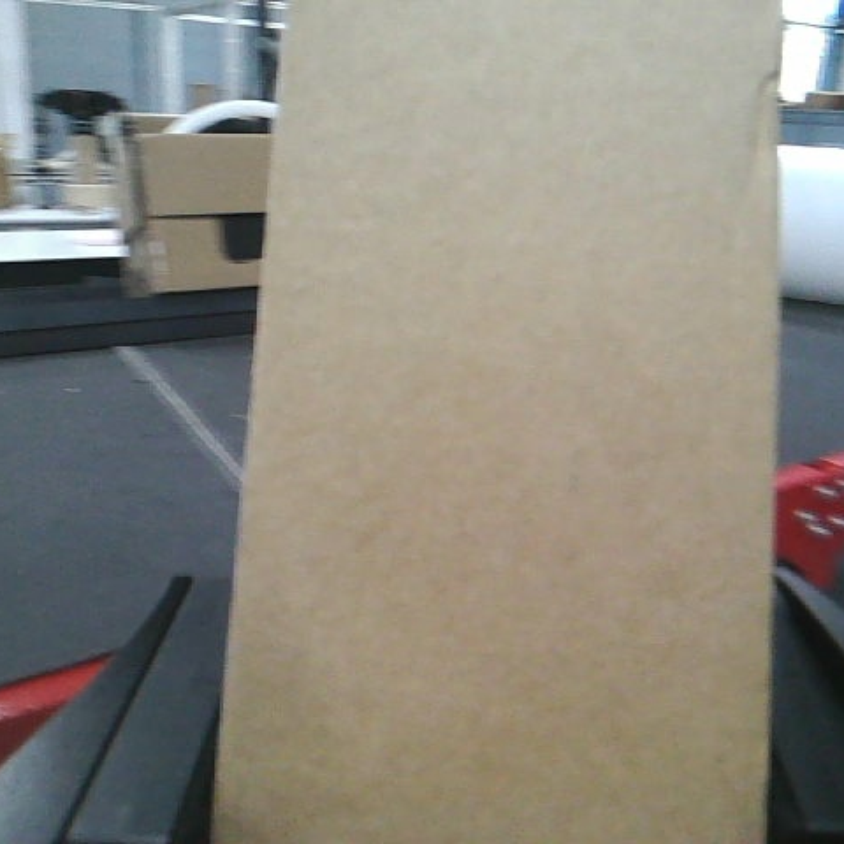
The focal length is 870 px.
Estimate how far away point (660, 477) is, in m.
0.083
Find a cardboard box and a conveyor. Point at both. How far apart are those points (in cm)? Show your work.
Cardboard box: at (503, 352), depth ≈ 8.4 cm
Conveyor: at (65, 477), depth ≈ 90.3 cm
Difference in the image plane ≈ 42.6 cm
Depth difference = 90.3 - 8.4 = 81.9 cm
Distance = √(difference in the image plane² + depth difference²) = √(42.6² + 81.9²) = 92.3 cm
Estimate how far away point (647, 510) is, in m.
0.083
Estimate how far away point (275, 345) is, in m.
0.085
